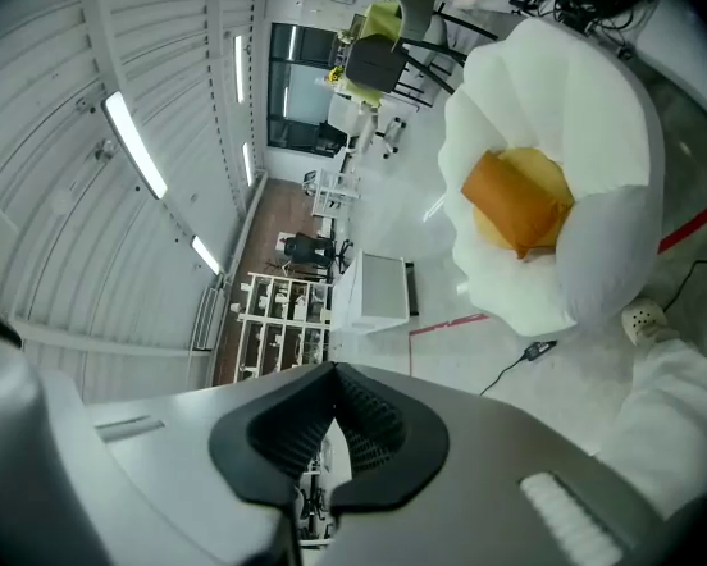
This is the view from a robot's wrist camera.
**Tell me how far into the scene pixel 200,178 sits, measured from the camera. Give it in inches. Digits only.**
98.0

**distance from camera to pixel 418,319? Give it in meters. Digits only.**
1.351

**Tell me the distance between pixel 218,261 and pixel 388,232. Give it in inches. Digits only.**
158.3

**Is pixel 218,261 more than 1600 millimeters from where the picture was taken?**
Yes

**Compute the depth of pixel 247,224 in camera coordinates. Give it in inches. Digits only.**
184.1

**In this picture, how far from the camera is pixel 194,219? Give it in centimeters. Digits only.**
263.7

